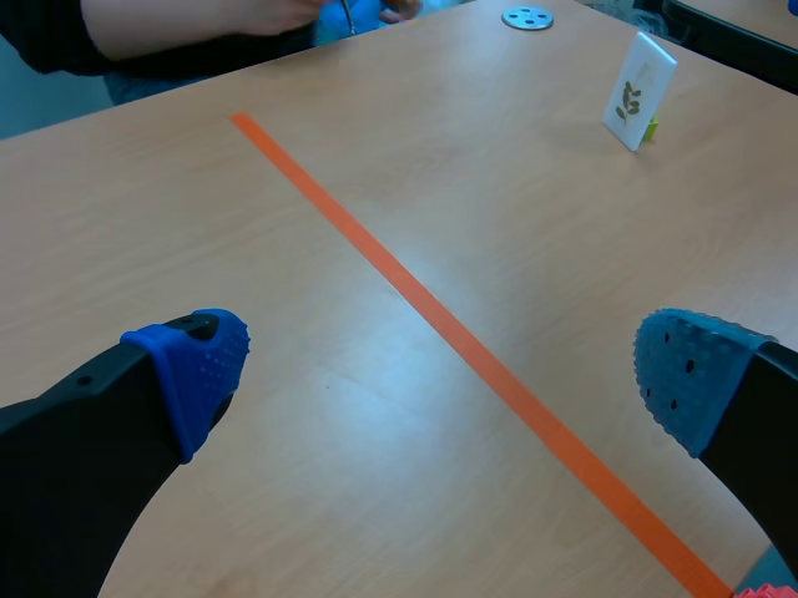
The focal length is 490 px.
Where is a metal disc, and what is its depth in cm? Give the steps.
Position in the image: (521, 18)
Edge pixels: (501, 18), (552, 18)
Span in the image = 552 − 501 = 51 px
True span ≈ 7.3 cm
Distance = focal length × true span ÷ span in the image = 490 × 7.3 ÷ 51 = 70.1 cm
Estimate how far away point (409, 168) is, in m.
0.47
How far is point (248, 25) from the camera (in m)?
0.58
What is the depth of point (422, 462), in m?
0.30
